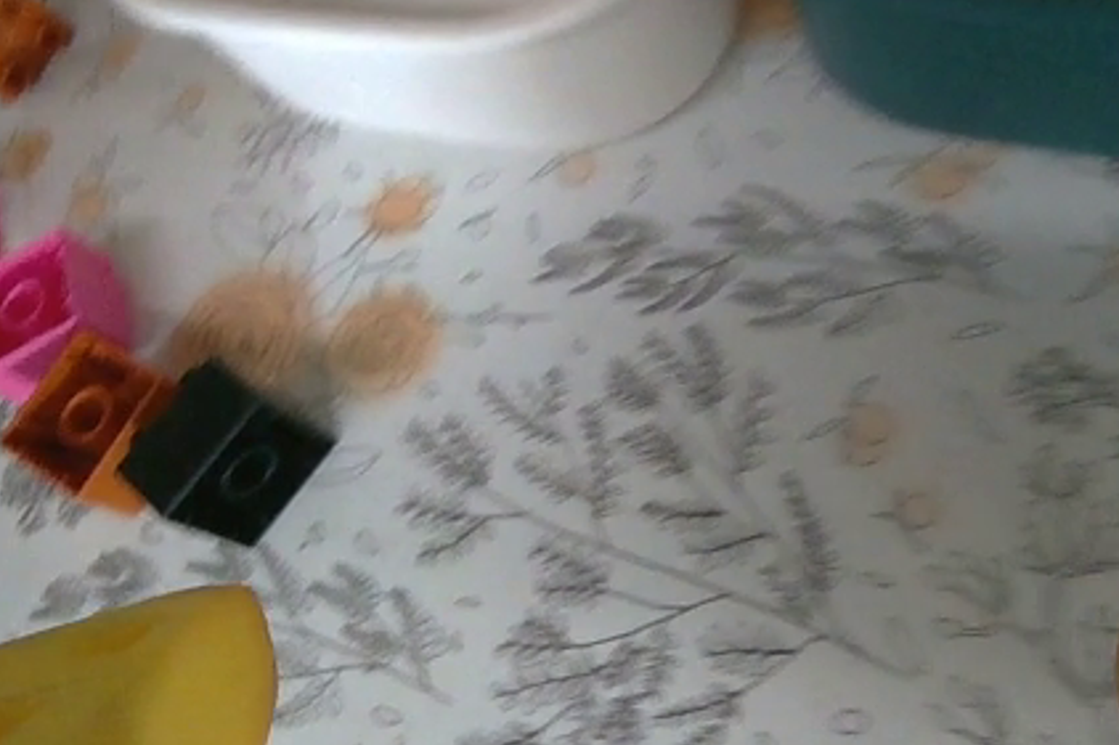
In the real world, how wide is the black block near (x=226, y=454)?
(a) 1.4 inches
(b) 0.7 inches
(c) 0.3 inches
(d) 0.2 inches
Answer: a
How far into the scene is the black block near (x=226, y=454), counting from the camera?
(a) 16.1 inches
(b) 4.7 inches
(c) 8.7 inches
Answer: c
